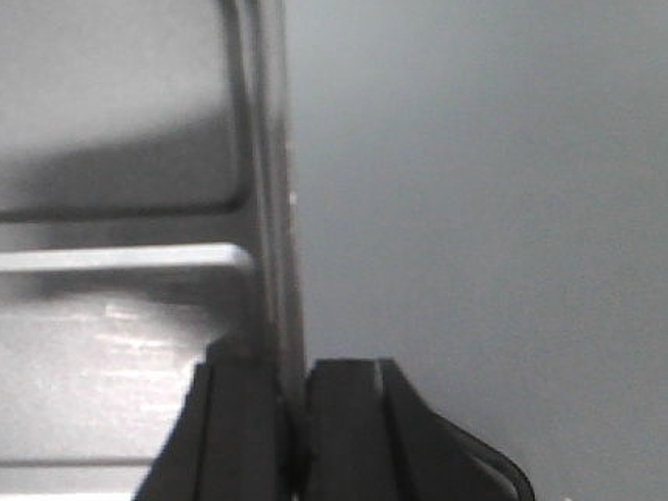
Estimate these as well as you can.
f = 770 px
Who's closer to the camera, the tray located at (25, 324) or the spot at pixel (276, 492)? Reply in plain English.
Comparing how far the tray located at (25, 324) and the spot at pixel (276, 492) are from the camera, the nearer is the spot at pixel (276, 492).
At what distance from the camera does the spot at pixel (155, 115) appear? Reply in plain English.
The z-distance from the camera to the spot at pixel (155, 115) is 12.3 cm.
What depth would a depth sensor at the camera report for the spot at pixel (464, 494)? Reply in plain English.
The spot at pixel (464, 494) is at a depth of 8.1 cm.
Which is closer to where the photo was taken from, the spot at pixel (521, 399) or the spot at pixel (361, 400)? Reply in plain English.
Of the spot at pixel (521, 399) and the spot at pixel (361, 400), the camera is closer to the spot at pixel (361, 400).
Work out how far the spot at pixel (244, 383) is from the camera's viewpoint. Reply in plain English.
The spot at pixel (244, 383) is at a depth of 10.2 cm.
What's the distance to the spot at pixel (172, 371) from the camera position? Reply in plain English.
The camera sees the spot at pixel (172, 371) at a depth of 13.6 cm.
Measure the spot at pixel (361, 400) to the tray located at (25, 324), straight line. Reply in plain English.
Measured in 3D, the distance from the spot at pixel (361, 400) to the tray located at (25, 324) is 6.8 cm.
